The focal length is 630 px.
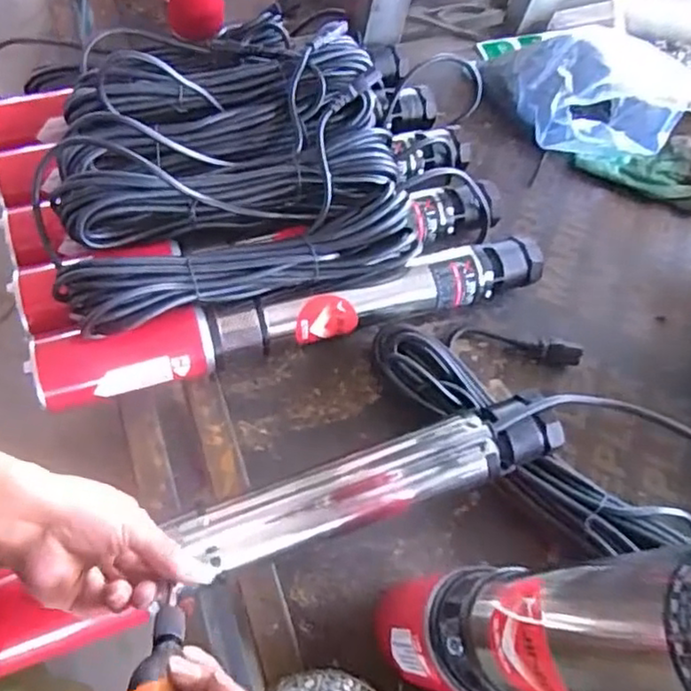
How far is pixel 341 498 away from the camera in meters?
0.557

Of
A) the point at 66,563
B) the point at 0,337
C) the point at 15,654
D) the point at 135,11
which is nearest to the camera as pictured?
the point at 66,563

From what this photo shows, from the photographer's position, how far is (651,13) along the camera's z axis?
0.996 meters

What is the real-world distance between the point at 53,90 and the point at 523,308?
0.603m

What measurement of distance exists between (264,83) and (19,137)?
29.1 cm

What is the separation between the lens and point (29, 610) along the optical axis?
0.497m

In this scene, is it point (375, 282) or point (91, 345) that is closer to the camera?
point (91, 345)

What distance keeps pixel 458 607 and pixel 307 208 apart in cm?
38.6

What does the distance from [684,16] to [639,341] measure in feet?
1.860

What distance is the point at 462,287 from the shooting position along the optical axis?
26.67 inches

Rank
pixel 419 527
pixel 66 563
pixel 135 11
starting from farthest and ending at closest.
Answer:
pixel 135 11
pixel 419 527
pixel 66 563

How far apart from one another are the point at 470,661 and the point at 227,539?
8.21 inches

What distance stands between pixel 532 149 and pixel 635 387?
1.041 feet

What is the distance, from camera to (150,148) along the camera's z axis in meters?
0.607

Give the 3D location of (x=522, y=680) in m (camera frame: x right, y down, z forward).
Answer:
(0.076, 0.150, 0.328)

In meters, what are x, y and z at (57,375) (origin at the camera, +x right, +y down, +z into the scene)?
(-0.269, 0.028, 0.556)

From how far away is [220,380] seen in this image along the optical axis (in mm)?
652

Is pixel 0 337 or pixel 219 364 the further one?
pixel 0 337

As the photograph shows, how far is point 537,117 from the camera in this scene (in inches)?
31.56

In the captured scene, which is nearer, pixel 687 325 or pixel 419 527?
pixel 419 527

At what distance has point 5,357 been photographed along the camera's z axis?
1437mm

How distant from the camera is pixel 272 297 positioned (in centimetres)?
61.3

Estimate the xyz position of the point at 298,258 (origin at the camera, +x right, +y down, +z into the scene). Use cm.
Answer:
(-4.7, -8.4, 59.2)
